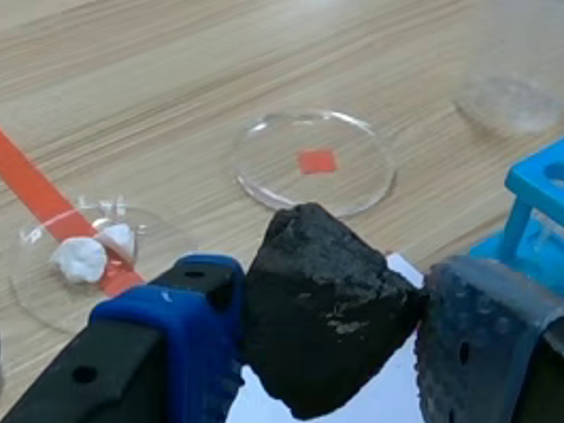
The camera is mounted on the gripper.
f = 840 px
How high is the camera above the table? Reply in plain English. The camera is at 29.8 centimetres.
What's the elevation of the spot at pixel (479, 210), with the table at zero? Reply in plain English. It's 0.0 centimetres up.
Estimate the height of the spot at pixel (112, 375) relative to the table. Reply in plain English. It's 21.3 centimetres up.
